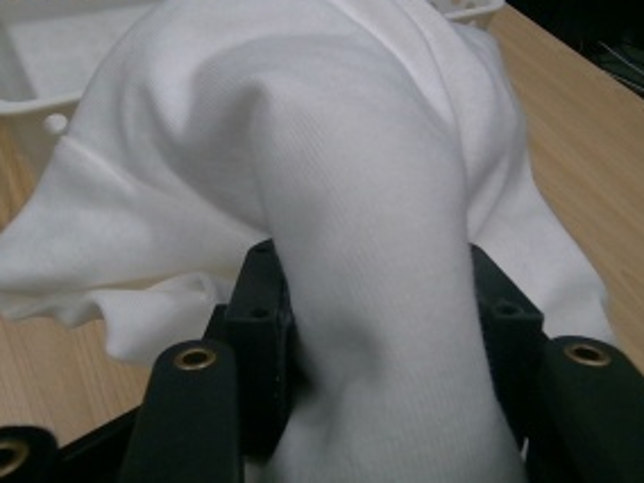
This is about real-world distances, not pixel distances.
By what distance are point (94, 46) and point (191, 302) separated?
0.311m

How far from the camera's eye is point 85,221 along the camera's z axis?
0.104 m

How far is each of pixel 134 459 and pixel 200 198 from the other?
0.058 metres

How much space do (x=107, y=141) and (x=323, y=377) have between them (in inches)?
2.64

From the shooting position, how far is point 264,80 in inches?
3.14

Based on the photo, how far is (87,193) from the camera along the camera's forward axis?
0.104m

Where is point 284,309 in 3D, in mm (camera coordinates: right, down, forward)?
(-6, 11, 80)

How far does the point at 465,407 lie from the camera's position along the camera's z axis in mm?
63

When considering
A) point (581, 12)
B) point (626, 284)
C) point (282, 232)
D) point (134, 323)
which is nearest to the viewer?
point (282, 232)

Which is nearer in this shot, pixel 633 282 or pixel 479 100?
pixel 479 100

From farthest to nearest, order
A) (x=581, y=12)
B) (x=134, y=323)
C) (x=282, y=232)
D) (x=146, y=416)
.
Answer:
(x=581, y=12) → (x=134, y=323) → (x=282, y=232) → (x=146, y=416)

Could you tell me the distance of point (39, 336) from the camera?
21.5 cm

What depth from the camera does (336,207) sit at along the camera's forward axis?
0.073 metres

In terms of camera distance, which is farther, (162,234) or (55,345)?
(55,345)

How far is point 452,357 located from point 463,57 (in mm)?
71

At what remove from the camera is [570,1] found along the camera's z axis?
149.1 centimetres

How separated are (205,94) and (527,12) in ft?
5.649

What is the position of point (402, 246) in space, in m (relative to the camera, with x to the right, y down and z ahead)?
(0.011, 0.001, 0.070)

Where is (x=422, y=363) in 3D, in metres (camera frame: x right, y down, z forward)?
(0.013, 0.016, 0.065)

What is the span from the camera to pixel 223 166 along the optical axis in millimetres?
92

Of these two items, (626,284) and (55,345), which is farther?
(626,284)

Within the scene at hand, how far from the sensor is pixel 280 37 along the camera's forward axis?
0.092 m
